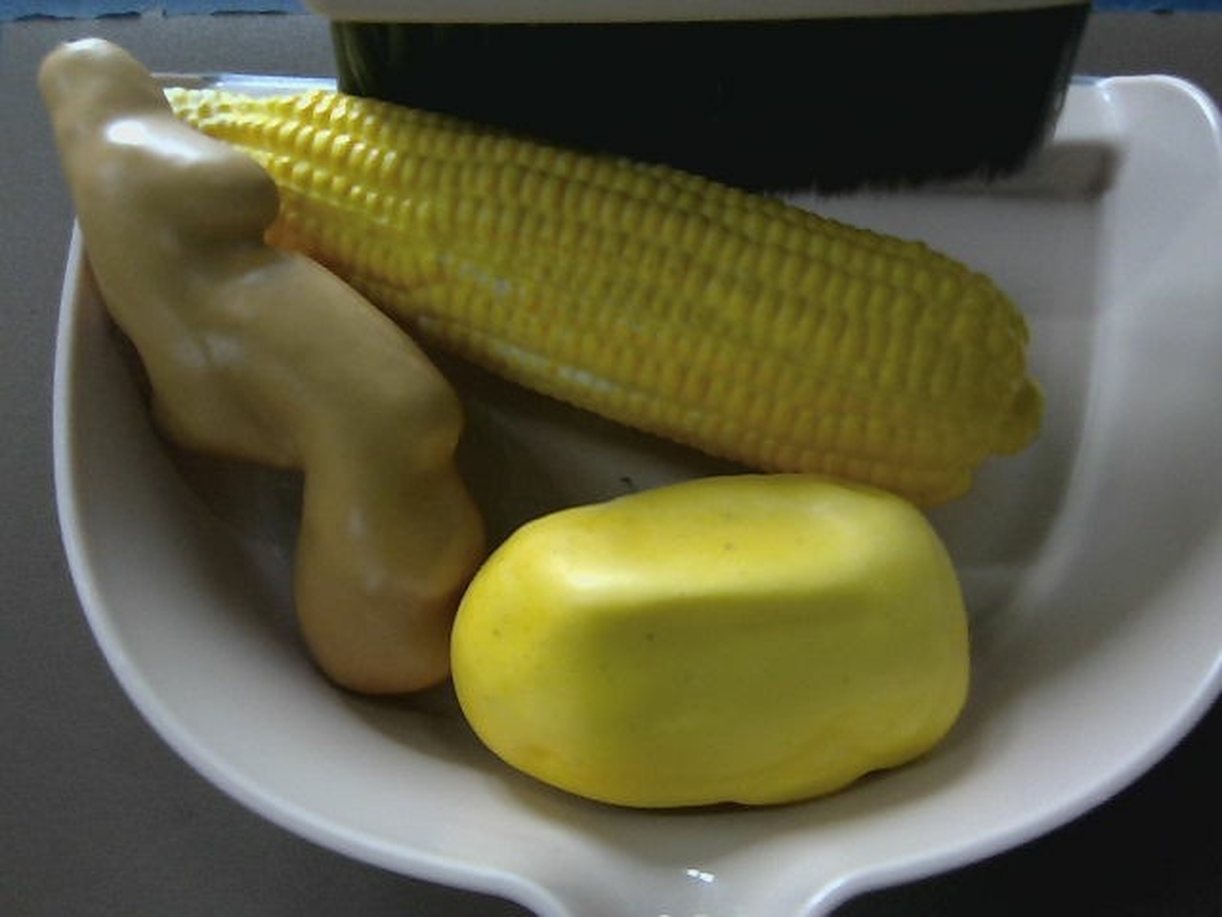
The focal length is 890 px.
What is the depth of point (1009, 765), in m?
0.148
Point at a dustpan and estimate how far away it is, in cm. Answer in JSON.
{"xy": [1125, 575], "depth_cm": 17.5}
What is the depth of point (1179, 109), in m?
0.195
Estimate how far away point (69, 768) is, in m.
0.199
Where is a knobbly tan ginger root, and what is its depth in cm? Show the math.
Position in the image: (268, 384)
Opposite edges: (70, 43), (449, 624)
Span in pixels = sqrt((449 - 70)^2 + (624 - 43)^2) = 694 px
Physical span ≈ 12.6 cm
Depth = focal length * physical span / span in pixels = 890 * 12.6 / 694 = 16.2 cm
